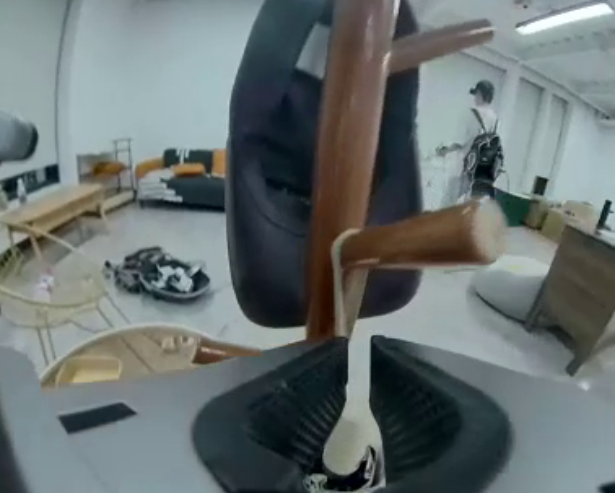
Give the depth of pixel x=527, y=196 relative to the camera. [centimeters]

359 cm

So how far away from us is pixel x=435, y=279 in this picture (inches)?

88 in

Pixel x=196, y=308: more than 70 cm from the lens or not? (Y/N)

Y

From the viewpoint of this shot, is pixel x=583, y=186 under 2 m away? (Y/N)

N

